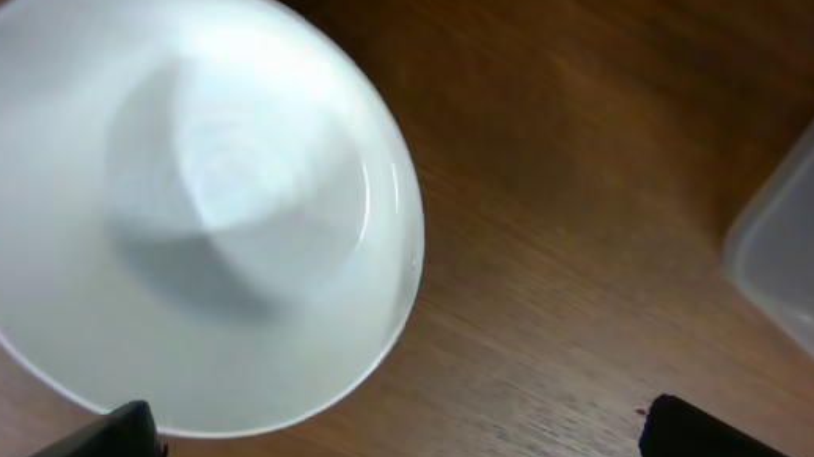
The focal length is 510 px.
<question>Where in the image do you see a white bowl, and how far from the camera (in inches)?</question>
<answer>172,198, 6.7 in</answer>
